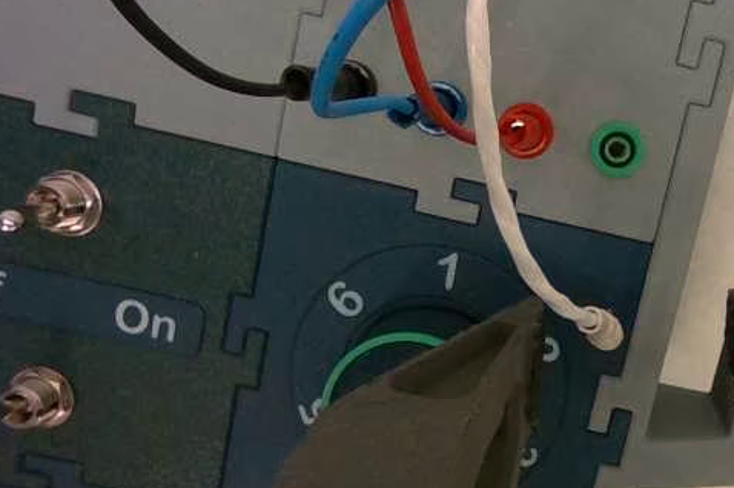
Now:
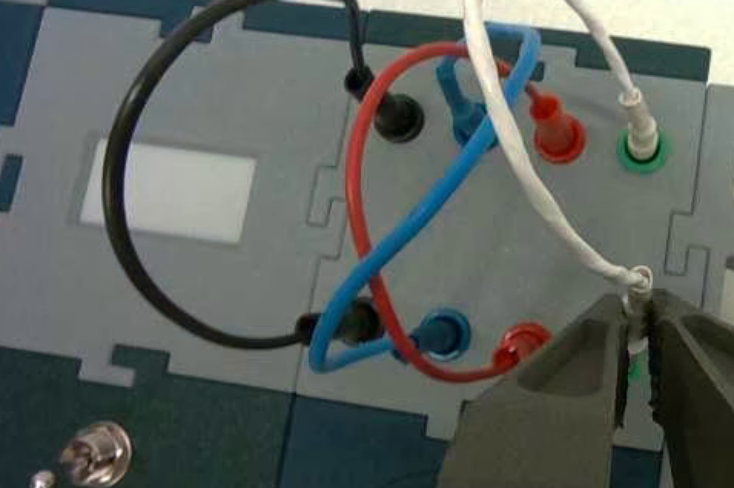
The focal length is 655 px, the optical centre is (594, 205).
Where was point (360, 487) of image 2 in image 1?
[346, 255]
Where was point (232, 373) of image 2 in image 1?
[207, 131]
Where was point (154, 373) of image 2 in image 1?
[119, 124]
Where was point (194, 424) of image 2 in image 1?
[168, 180]
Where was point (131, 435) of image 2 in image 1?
[100, 186]
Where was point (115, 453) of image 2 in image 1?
[85, 203]
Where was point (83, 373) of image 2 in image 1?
[39, 117]
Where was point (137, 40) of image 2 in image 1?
out of view
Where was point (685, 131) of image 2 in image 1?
out of view
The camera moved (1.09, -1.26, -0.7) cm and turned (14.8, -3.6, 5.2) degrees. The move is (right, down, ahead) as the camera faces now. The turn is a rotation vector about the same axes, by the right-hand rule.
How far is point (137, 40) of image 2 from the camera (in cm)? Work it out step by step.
In image 1: out of view, so can't triangulate
Depth: about 18.9 cm
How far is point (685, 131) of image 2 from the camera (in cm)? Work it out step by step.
In image 1: out of view, so can't triangulate
Depth: about 17.8 cm
